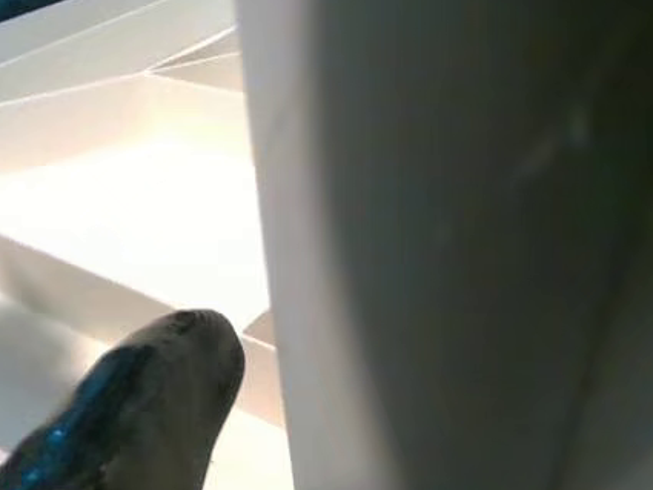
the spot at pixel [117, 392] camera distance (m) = 0.07
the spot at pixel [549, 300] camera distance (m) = 0.04
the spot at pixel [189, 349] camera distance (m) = 0.08
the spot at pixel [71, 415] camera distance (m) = 0.07
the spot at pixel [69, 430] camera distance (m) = 0.07
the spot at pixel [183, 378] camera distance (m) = 0.08
